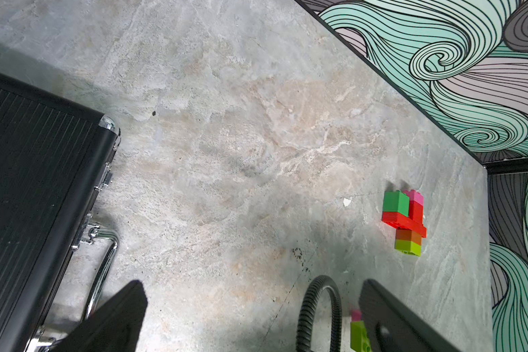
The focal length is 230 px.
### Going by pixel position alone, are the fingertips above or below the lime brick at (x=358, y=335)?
above

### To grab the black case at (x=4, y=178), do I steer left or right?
left

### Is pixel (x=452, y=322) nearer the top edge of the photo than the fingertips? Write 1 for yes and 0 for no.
0

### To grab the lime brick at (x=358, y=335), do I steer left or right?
right

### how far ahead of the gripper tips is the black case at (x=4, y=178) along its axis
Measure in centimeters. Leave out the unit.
9.1

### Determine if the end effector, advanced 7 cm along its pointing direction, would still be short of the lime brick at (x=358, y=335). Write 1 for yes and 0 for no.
1

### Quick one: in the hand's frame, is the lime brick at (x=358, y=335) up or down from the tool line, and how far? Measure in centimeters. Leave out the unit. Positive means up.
-27.6

